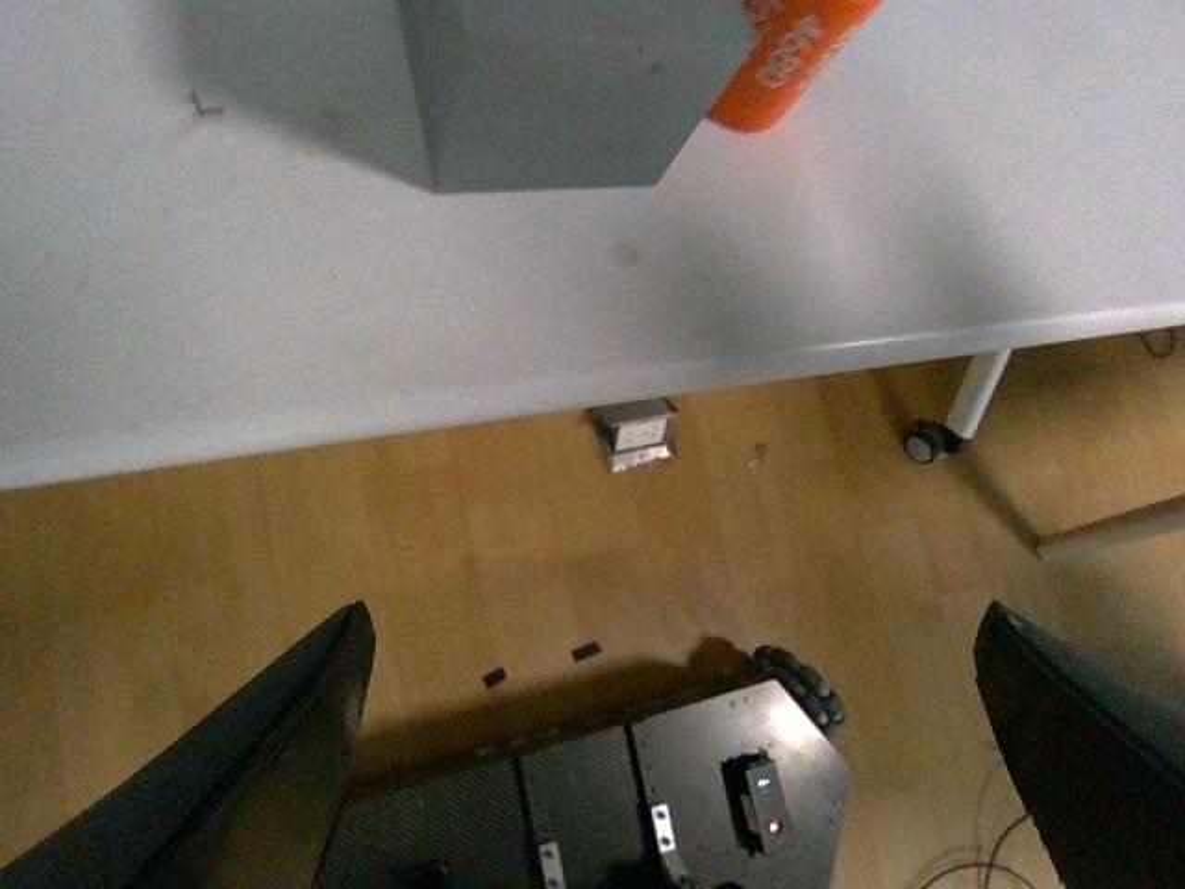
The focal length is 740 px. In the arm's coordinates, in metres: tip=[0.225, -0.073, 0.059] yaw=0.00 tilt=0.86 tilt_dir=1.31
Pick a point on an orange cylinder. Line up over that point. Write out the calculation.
Orange cylinder: at (800, 36)
Spot straight below the gripper: (474, 650)
Gap right in the picture ≈ 0.092 m
Gap up in the picture ≈ 0.215 m
Picture right, in the arm's axes = (cos(yaw), sin(yaw)) = (cos(0.00), sin(0.00)) = (1.000, 0.000)
Picture up, in the arm's axes = (-sin(yaw), cos(yaw)) = (0.000, 1.000)
Move = gap right × picture right + gap up × picture up = 0.092 × (1.000, 0.000) + 0.215 × (0.000, 1.000) = (0.092, 0.215) m
New position = tip + move = (0.225, -0.073) + (0.092, 0.215) = (0.317, 0.142) m
Length of the move = √(0.092² + 0.215²) = 0.234 m
Lined up to begin with (within 0.02 m)? 0.234 ≥ 0.02, so no
